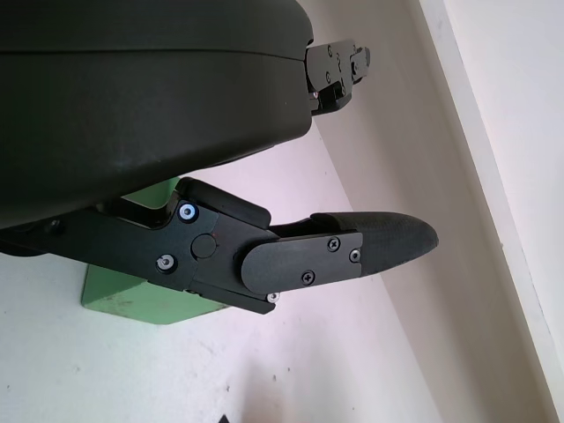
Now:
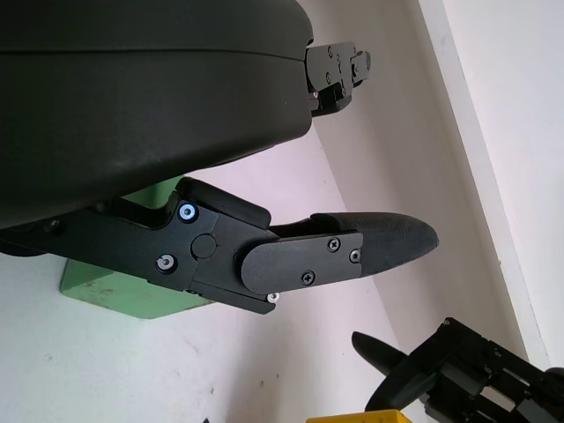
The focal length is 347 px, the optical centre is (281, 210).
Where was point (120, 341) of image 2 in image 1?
[140, 347]
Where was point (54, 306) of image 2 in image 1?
[77, 318]
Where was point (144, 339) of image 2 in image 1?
[162, 344]
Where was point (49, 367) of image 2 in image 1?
[77, 376]
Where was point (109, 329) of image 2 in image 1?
[129, 336]
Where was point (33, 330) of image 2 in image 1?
[60, 342]
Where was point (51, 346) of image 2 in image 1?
[77, 357]
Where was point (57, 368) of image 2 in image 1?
[84, 377]
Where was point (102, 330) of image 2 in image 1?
[123, 338]
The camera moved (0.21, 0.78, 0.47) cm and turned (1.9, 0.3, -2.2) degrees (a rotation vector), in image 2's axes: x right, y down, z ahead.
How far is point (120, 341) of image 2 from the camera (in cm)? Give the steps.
In image 1: (140, 347)
Lens distortion: small
Without the rotation = (140, 347) rotated by (-1.9, -0.3, 2.2) degrees = (130, 355)
Disparity in y = 355 - 341 = 14 px
Pixels from centre = 355 - 210 = 145 px
Depth = (focal length · move down - pixels from centre · move ahead) / disparity = (347 · 0.78 - 145 · 0.47) / 14 = (270.66 - 68.15) / 14 = 202.51 / 14 = 14.5 cm
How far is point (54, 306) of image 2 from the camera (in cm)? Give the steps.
In image 1: (77, 318)
Lens distortion: small
Without the rotation = (77, 318) rotated by (-1.9, -0.3, 2.2) degrees = (68, 323)
Disparity in y = 323 - 306 = 17 px
Pixels from centre = 323 - 210 = 113 px
Depth = (focal length · move down - pixels from centre · move ahead) / disparity = (347 · 0.78 - 113 · 0.47) / 17 = (270.66 - 53.11) / 17 = 217.55 / 17 = 12.8 cm
